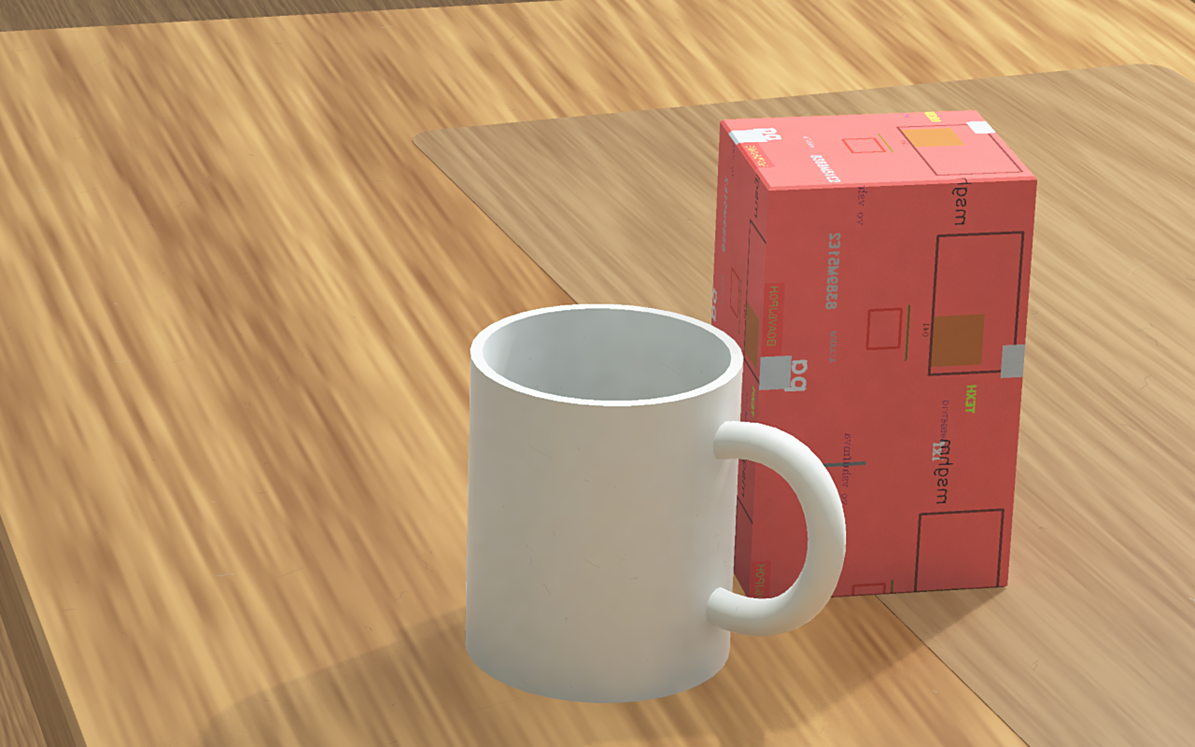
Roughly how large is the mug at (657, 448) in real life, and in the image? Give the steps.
Physical span ≈ 10.7 cm
Edge pixels: (653, 699), (660, 310)
Apparent span = √((660 − 653)² + (699 − 310)²) = 389 px
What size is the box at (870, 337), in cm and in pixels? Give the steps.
Physical span ≈ 13.5 cm
Edge pixels: (859, 595), (880, 114)
Apparent span = √((880 − 859)² + (595 − 114)²) = 481 px
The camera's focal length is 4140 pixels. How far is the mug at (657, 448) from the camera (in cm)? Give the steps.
Distance from the camera = focal length × physical span ÷ apparent span = 4140 × 10.7 ÷ 389 = 113.9 cm
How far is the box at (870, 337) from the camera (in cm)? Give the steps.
Distance from the camera = focal length × physical span ÷ apparent span = 4140 × 13.5 ÷ 481 = 116.2 cm
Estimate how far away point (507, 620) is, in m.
1.096
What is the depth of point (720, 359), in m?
1.109
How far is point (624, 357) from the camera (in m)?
1.131
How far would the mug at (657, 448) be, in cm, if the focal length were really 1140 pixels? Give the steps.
Distance from the camera = focal length × physical span ÷ apparent span = 1140 × 10.7 ÷ 389 = 31.4 cm
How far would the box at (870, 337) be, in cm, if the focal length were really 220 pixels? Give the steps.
Distance from the camera = focal length × physical span ÷ apparent span = 220 × 13.5 ÷ 481 = 6.2 cm
